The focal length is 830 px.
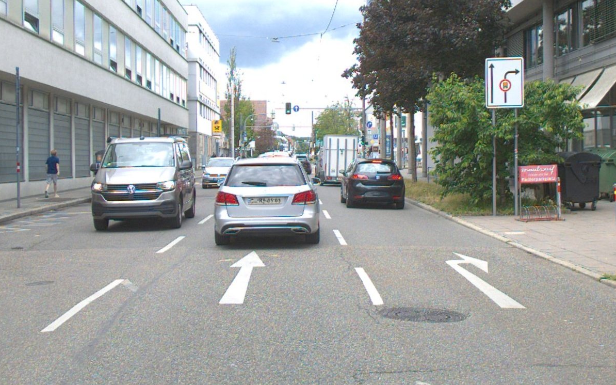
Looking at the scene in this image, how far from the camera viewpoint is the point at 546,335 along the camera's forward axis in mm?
7276

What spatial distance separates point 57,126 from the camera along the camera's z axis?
3525 centimetres

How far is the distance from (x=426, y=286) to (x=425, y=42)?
18.2 meters

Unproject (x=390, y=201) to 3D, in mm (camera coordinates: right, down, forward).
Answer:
(2394, 245, 24242)

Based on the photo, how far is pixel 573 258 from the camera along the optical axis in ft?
41.4

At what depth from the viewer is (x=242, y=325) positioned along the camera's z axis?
7.54 meters

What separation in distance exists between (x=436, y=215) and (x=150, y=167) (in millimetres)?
7931

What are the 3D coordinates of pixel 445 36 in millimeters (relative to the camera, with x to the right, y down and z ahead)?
(4470, -4817, 26863)

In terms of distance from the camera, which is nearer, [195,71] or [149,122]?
[149,122]

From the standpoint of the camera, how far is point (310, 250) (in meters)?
13.7

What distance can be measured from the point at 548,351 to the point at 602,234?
32.2 feet

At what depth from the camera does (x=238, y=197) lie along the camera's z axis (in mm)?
13587

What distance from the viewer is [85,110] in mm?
40389

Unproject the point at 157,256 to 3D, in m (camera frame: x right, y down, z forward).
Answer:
(-2.33, 0.95, 12.94)

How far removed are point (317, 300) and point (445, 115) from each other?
13597 mm

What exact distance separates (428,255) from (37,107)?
2355 centimetres

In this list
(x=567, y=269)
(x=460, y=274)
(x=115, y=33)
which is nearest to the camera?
(x=460, y=274)

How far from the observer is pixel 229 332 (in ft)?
23.6

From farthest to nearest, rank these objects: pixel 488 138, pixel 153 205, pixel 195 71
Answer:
pixel 195 71, pixel 488 138, pixel 153 205

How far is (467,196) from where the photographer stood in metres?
23.1

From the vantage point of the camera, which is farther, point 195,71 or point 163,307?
point 195,71

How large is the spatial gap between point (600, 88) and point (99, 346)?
22051 millimetres

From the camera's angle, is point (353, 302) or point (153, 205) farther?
point (153, 205)
